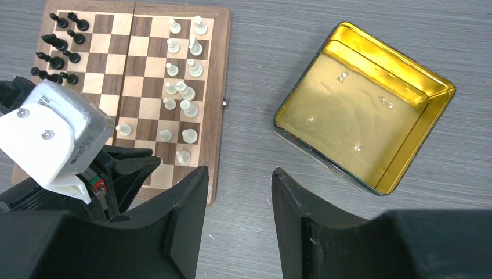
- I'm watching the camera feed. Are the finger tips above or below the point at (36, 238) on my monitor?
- The finger tips appear above the point at (36, 238) in the image.
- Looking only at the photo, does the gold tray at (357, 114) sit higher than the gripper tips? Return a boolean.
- True.
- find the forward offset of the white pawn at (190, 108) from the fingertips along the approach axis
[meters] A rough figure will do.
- Around 0.17 meters to go.
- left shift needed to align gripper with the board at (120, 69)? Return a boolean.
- true
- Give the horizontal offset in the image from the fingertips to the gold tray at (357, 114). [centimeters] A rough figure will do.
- Something like 17 centimeters to the right.
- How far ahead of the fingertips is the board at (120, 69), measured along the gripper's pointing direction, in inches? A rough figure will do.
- Approximately 9 inches.
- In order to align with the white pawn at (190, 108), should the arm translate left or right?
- Left, that's it.
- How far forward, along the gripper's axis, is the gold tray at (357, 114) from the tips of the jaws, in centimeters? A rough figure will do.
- 18 centimeters.
